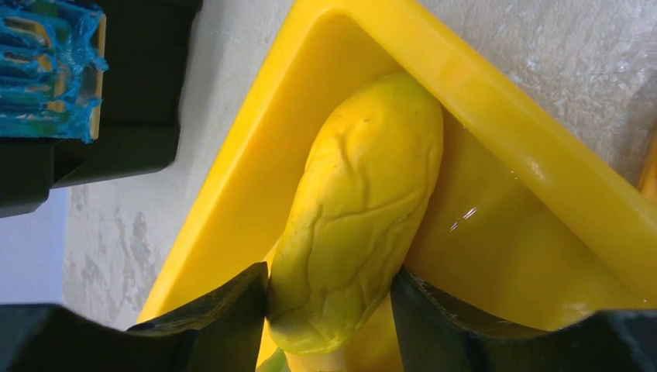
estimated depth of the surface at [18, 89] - 6 inches.
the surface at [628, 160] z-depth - 4 inches.
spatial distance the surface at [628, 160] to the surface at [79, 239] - 22 inches.
